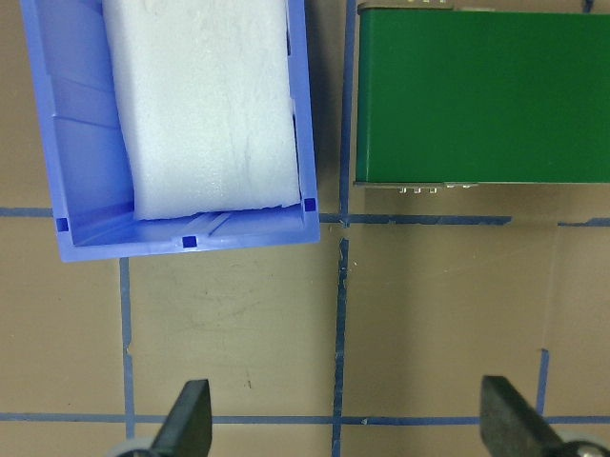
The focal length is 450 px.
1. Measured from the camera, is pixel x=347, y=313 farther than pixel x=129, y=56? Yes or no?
yes
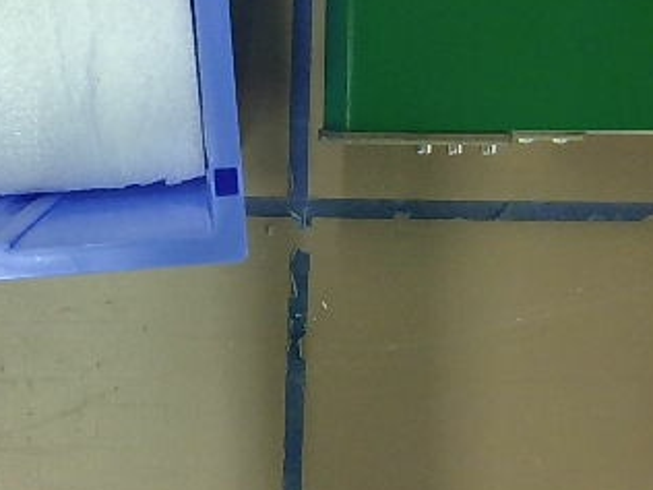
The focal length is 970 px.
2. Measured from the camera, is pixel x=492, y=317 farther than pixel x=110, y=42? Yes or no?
yes
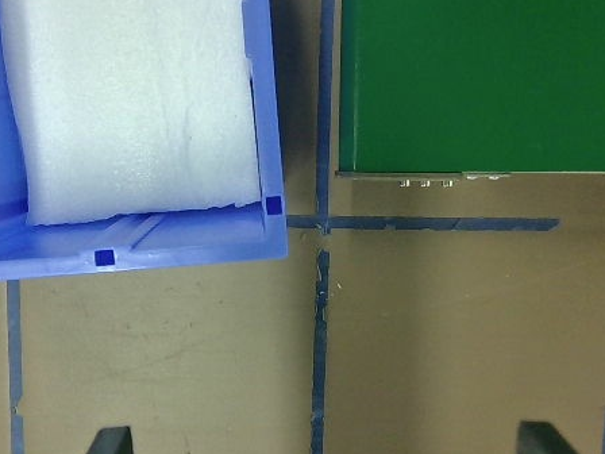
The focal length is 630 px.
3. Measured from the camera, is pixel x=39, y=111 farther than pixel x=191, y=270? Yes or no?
no
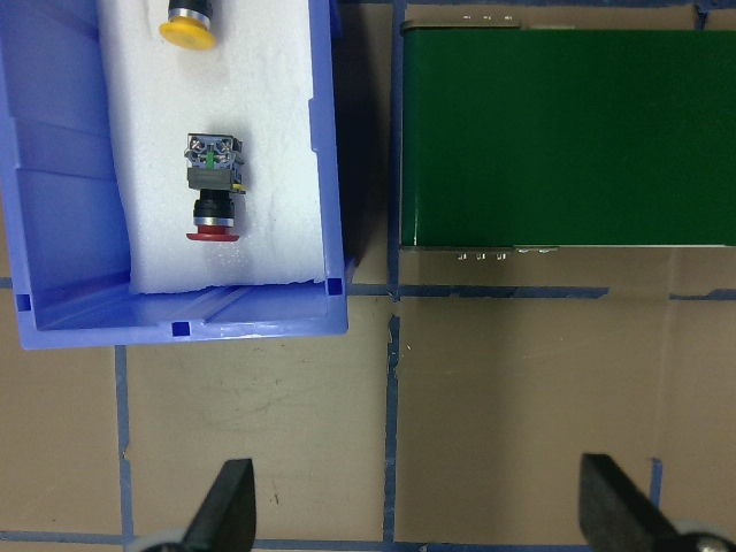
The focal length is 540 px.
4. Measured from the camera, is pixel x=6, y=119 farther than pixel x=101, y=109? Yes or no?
no
